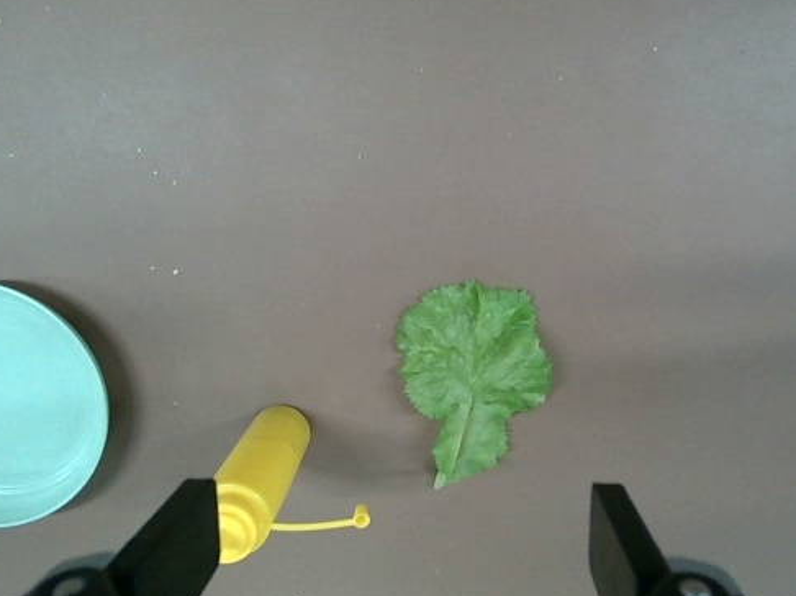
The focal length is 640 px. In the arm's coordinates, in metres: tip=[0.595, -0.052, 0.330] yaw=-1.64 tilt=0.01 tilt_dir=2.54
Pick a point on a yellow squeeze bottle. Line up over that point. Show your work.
Yellow squeeze bottle: pixel (257, 472)
Spot straight below the gripper: (437, 290)
Gap right in the image ~ -0.114 m
Gap up in the image ~ -0.100 m
Image right, in the arm's axes = (cos(yaw), sin(yaw)) = (cos(-1.64), sin(-1.64)) = (-0.069, -0.998)
Image up, in the arm's axes = (-sin(yaw), cos(yaw)) = (0.998, -0.069)
Move = gap right * image right + gap up * image up = -0.114 * (-0.069, -0.998) + (-0.100) * (0.998, -0.069) = (-0.092, 0.121) m
Target = tip + move = (0.595, -0.052) + (-0.092, 0.121) = (0.503, 0.069) m
Distance to move = sqrt((-0.092)**2 + 0.121**2) = 0.152 m
Lined up before the move (within 0.02 m)? 0.152 >= 0.02, so no
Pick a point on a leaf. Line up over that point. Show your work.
Leaf: pixel (475, 365)
Spot straight below the gripper: (437, 290)
Gap right in the image ~ 0.029 m
Gap up in the image ~ -0.060 m
Image right, in the arm's axes = (cos(yaw), sin(yaw)) = (cos(-1.64), sin(-1.64)) = (-0.069, -0.998)
Image up, in the arm's axes = (-sin(yaw), cos(yaw)) = (0.998, -0.069)
Move = gap right * image right + gap up * image up = 0.029 * (-0.069, -0.998) + (-0.060) * (0.998, -0.069) = (-0.062, -0.025) m
Target = tip + move = (0.595, -0.052) + (-0.062, -0.025) = (0.533, -0.077) m
Distance to move = sqrt((-0.062)**2 + (-0.025)**2) = 0.067 m
Lined up before the move (within 0.02 m)? 0.067 >= 0.02, so no
